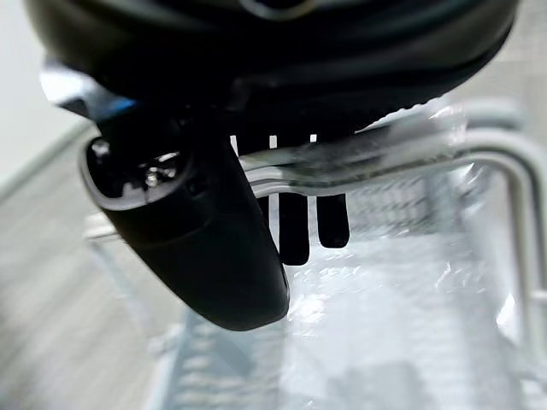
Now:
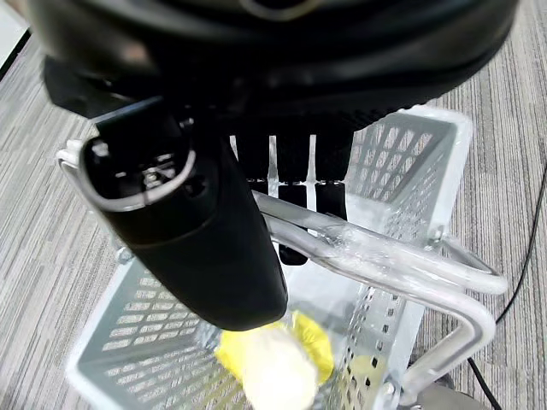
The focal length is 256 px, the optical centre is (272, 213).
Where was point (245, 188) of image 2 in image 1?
on the gripper
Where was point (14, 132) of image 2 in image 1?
hidden
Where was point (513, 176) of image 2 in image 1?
out of view
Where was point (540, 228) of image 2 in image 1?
out of view
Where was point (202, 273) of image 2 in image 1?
on the gripper
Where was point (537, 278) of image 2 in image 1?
out of view
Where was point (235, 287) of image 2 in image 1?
on the gripper
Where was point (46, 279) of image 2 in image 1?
[97, 285]
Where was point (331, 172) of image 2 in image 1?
moved
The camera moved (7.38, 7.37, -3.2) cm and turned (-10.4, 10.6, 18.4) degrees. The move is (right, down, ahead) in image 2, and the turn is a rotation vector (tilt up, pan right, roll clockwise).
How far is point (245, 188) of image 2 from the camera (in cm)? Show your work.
Match in image 1: it moves with the camera, so can't triangulate
Estimated depth ≈ 6.9 cm
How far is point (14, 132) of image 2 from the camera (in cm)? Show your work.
Match in image 1: hidden, so can't triangulate
Estimated depth ≈ 114.6 cm
